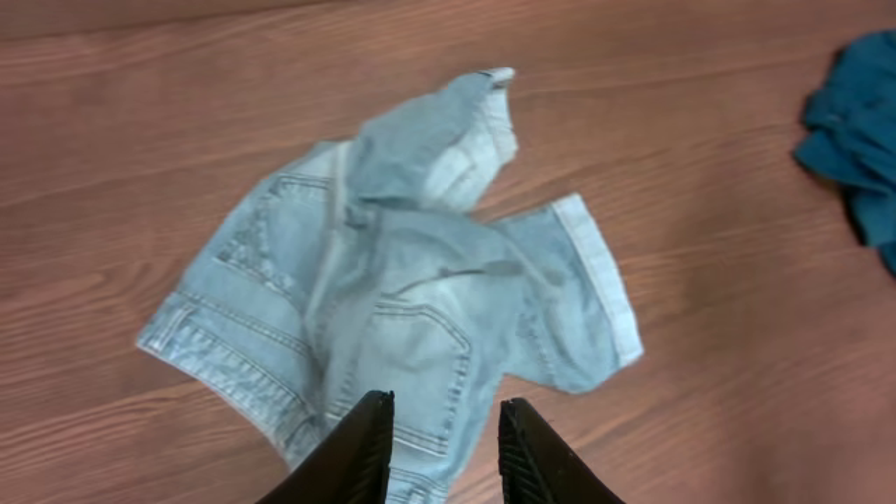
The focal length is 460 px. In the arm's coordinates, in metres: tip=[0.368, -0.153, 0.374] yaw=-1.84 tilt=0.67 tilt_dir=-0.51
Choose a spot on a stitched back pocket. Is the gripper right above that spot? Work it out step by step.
Stitched back pocket: at (412, 349)
Where the gripper would land: (379, 358)
Error right in the picture ≈ 0.031 m
Error up in the picture ≈ 0.009 m
Picture right, in the arm's axes = (cos(yaw), sin(yaw)) = (cos(-1.84), sin(-1.84)) = (-0.266, -0.964)
Picture up, in the arm's axes = (-sin(yaw), cos(yaw)) = (0.964, -0.266)
Move = error right × picture right + error up × picture up = 0.031 × (-0.266, -0.964) + 0.009 × (0.964, -0.266) = (0.000, -0.032) m
New position = tip + move = (0.368, -0.153) + (0.000, -0.032) = (0.368, -0.185) m
Length of the move = √(0.000² + (-0.032)²) = 0.032 m
Lined up (within 0.02 m)? 0.032 ≥ 0.02, so no
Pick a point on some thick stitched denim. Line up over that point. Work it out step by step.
Thick stitched denim: at (353, 293)
Where the gripper would land: (379, 358)
Error right in the picture ≈ -0.026 m
Error up in the picture ≈ 0.062 m
Picture right, in the arm's axes = (cos(yaw), sin(yaw)) = (cos(-1.84), sin(-1.84)) = (-0.266, -0.964)
Picture up, in the arm's axes = (-sin(yaw), cos(yaw)) = (0.964, -0.266)
Move = error right × picture right + error up × picture up = -0.026 × (-0.266, -0.964) + 0.062 × (0.964, -0.266) = (0.067, 0.009) m
New position = tip + move = (0.368, -0.153) + (0.067, 0.009) = (0.435, -0.144) m
Length of the move = √(0.067² + 0.009²) = 0.068 m
Lined up to begin with (within 0.02 m)? 0.068 ≥ 0.02, so no
